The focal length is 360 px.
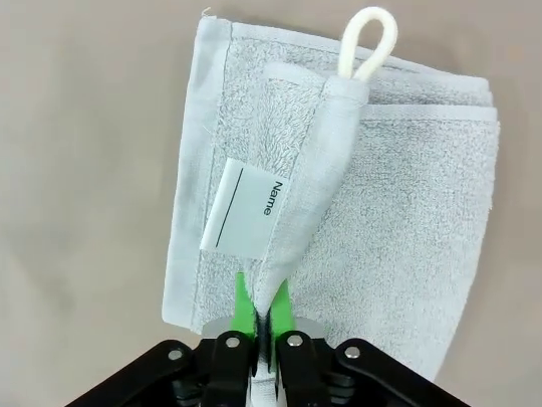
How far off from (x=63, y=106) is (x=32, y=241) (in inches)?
4.40

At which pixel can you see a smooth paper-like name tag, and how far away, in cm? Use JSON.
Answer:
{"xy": [246, 212], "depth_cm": 13.6}

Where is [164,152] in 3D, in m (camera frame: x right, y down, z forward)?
(-0.062, -0.030, 0.204)

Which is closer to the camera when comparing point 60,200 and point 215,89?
point 215,89

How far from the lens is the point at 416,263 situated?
0.18 m

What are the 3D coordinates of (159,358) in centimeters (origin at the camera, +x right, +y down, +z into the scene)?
(-3.0, 4.3, 9.1)

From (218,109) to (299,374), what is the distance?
5.20 inches

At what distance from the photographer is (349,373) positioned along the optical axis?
0.09 meters

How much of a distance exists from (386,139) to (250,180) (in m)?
0.07

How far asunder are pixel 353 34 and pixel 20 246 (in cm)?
27.9

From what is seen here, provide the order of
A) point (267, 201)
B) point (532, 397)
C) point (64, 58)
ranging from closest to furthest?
point (267, 201) → point (64, 58) → point (532, 397)

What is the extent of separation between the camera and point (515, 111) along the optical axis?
0.17 meters

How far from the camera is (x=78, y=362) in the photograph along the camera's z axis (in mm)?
270

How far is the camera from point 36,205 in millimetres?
229

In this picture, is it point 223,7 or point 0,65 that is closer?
point 223,7

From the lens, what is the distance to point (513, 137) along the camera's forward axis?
174mm

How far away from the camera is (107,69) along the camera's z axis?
19.4 cm

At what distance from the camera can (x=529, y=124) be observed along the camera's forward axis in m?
0.17
